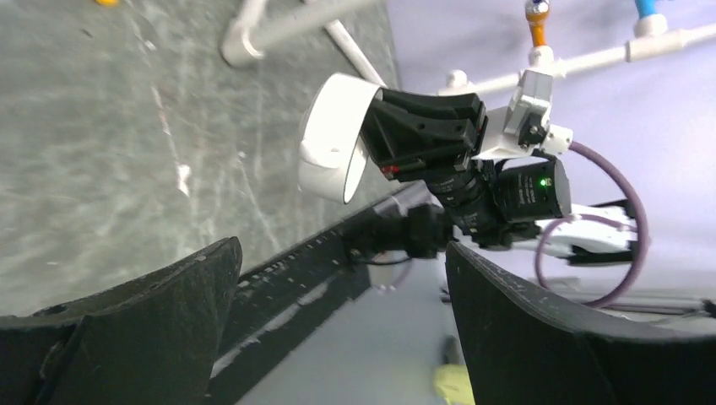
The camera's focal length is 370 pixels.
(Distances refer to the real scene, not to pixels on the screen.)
**Find the distance between the point at 593,256 and the point at 653,226. Reply in plain English.**
The distance is about 0.291 meters.

**Determine whether the point at 75,131 is positioned farther from the camera than the point at 593,256. Return a boolean.**
False

**For the point at 653,226 and the point at 185,303, which is farther from the camera? Reply in plain English.**
Probably the point at 653,226.

**hey which is further back, the point at 398,385 or the point at 287,197
Reply in plain English.**
The point at 398,385, by depth.

**Range to the point at 429,383? Reply in plain English.**
Looks like 0.825 meters.

**How far apart are the point at 75,131 and the point at 185,303 in real space, point to point? Reply in plain English.**
Approximately 0.281 meters.

**How far off is the point at 429,383 from the point at 398,385? Reply in plain English.**
Roughly 0.157 meters in a straight line.

